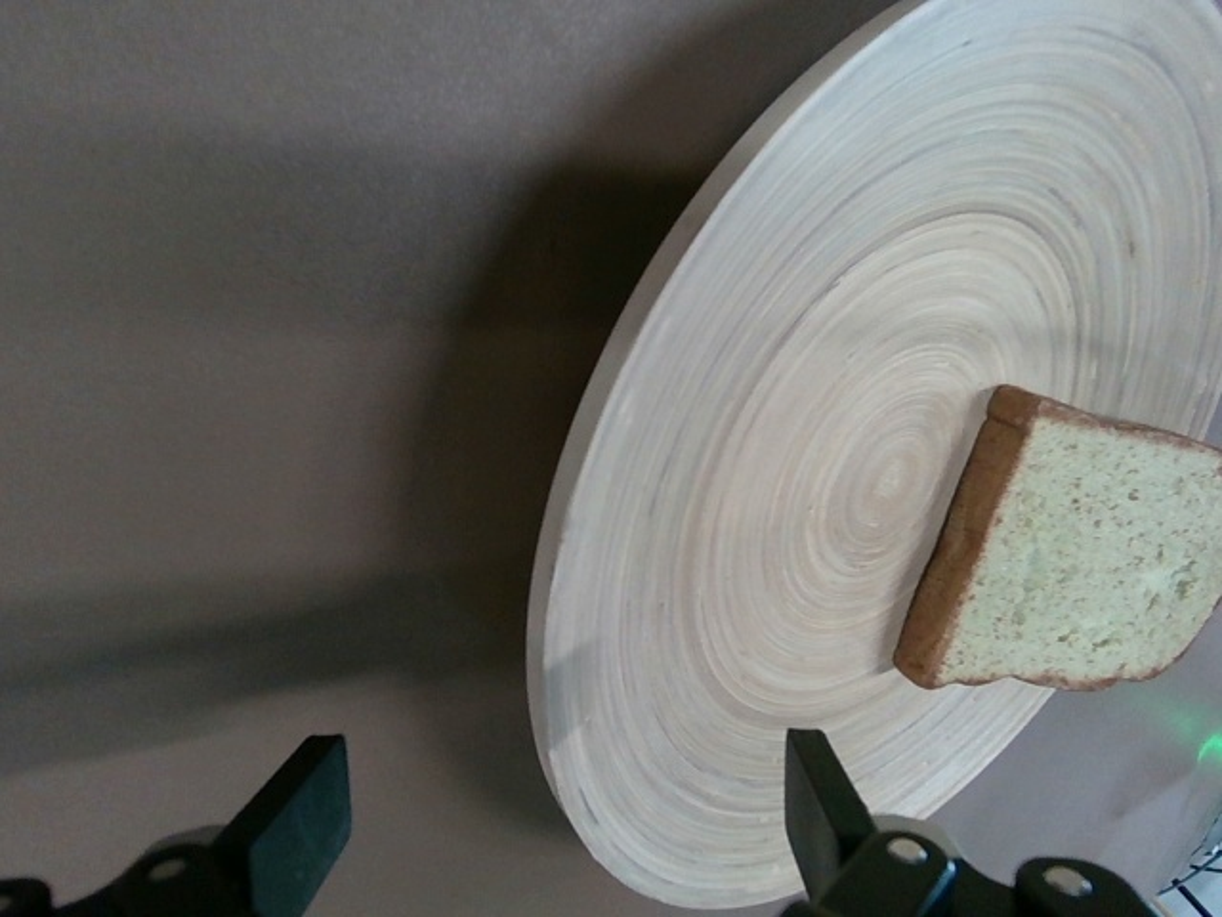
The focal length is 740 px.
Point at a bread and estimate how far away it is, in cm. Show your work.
Location: (1075, 568)
Edge pixels: (1039, 685), (1117, 423)
Size in the image = √((1117 - 1039)² + (685 - 423)²) = 273 px
Physical size ≈ 10.9 cm
Depth = focal length · physical size / size in the image = 740 · 10.9 / 273 = 29.5 cm
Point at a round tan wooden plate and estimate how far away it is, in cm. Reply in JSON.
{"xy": [974, 205], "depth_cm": 20.9}
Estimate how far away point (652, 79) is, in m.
0.163
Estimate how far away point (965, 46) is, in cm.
16.0
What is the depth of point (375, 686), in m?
0.188
